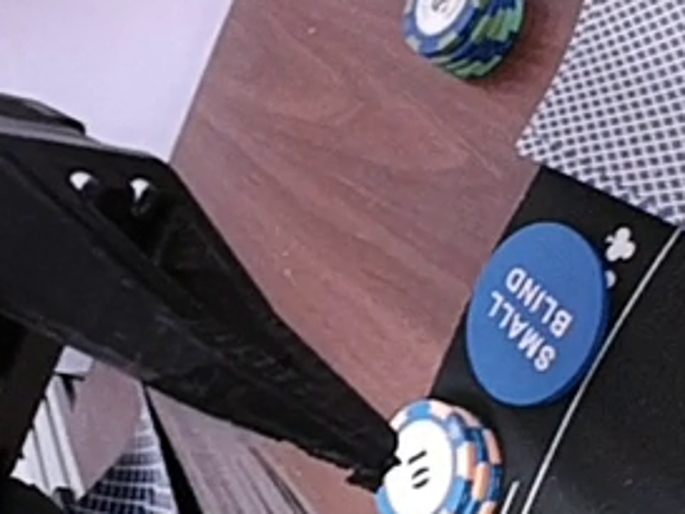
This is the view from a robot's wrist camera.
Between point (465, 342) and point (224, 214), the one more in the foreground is point (465, 342).
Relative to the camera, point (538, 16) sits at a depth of 10.1 in.
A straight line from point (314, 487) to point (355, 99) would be 5.9 in long.
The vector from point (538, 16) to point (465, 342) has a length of 4.1 in.
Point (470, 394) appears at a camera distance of 9.4 in.
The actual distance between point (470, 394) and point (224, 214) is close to 8.0 in.
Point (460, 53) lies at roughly 10.5 in from the camera.
